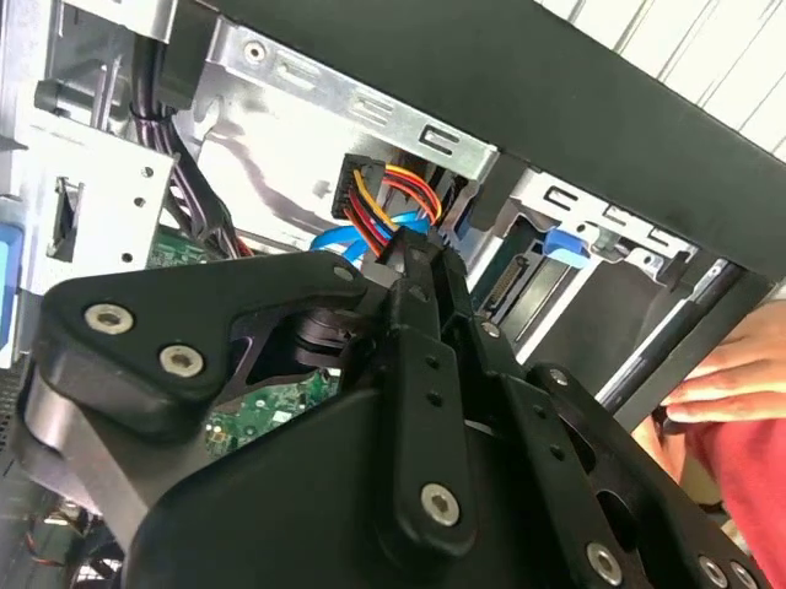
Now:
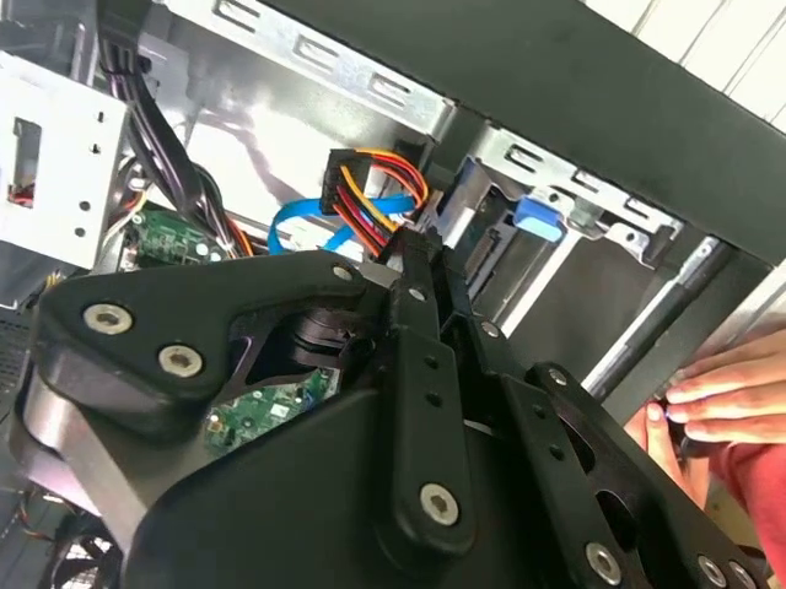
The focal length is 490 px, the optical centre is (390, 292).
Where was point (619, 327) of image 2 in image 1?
[633, 341]
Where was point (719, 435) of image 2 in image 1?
[698, 415]
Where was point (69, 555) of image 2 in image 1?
[79, 577]
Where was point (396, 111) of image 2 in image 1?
[444, 158]
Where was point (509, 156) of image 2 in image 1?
[547, 196]
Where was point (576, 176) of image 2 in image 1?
[607, 211]
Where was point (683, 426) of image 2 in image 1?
[665, 409]
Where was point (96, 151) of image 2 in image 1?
[140, 204]
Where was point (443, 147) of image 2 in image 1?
[487, 191]
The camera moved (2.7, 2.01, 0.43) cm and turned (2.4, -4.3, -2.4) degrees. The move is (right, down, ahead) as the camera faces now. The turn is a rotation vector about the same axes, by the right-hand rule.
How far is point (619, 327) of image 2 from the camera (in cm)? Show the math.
Same point in image 1: (633, 341)
Lens distortion: small
Corrected for the turn = (633, 341) rotated by (-2.4, 4.3, 2.4) degrees = (679, 376)
Disparity in x = 679 - 619 = 60 px
Pixels from centre = 679 - 390 = 289 px
Depth = (focal length * move right - pixels from centre * move ahead) / disparity = (490 * 2.7 - 289 * 0.43) / 60 = (1323 - 124.27) / 60 = 1198.73 / 60 = 20.0 cm
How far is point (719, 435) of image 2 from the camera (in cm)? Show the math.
Same point in image 1: (698, 415)
Lens distortion: small
Corrected for the turn = (698, 415) rotated by (-2.4, 4.3, 2.4) degrees = (750, 459)
Disparity in x = 750 - 719 = 31 px
Pixels from centre = 750 - 390 = 360 px
Depth = (focal length * move right - pixels from centre * move ahead) / disparity = (490 * 2.7 - 360 * 0.43) / 31 = (1323 - 154.8) / 31 = 1168.2 / 31 = 37.7 cm
